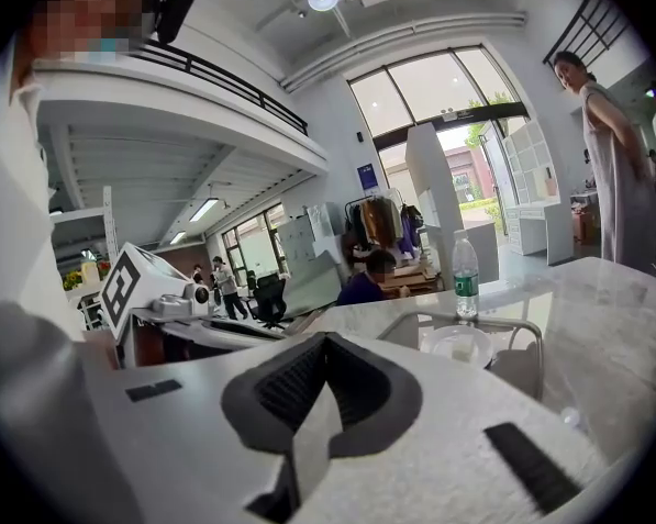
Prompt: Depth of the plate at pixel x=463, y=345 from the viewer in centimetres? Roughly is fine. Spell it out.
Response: twenty-nine centimetres

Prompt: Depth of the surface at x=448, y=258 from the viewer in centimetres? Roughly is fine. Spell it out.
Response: one hundred forty-nine centimetres

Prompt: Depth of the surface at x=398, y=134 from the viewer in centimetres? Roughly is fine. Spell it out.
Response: two hundred sixty-six centimetres

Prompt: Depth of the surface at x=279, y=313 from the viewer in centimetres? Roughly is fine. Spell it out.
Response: two hundred fifty-four centimetres

